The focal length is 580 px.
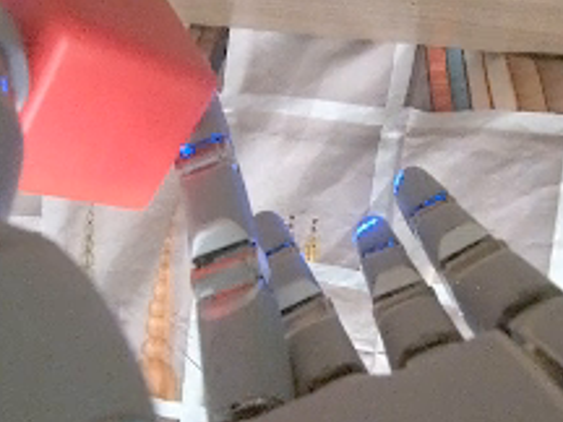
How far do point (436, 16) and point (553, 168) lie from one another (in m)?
0.153

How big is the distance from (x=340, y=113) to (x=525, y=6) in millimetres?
205

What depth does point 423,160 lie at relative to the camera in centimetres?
52.8

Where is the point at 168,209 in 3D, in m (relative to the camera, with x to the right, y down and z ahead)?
(-0.117, 0.000, 0.631)

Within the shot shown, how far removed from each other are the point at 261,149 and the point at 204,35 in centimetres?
12.9

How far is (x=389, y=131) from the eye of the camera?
0.552m

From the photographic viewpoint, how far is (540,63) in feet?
1.640

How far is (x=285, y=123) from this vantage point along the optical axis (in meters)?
0.591

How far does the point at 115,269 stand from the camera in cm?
65.4

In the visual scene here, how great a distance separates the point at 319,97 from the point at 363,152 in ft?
0.224

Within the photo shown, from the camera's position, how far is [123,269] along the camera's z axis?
2.133 ft

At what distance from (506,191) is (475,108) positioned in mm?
75

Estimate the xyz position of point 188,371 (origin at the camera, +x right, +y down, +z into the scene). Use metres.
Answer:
(-0.095, 0.156, 0.616)

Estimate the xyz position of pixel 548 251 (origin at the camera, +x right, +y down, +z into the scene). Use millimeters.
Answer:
(230, 32, 482)

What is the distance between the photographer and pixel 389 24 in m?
0.509

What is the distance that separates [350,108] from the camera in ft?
1.870

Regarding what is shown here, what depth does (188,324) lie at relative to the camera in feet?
2.022
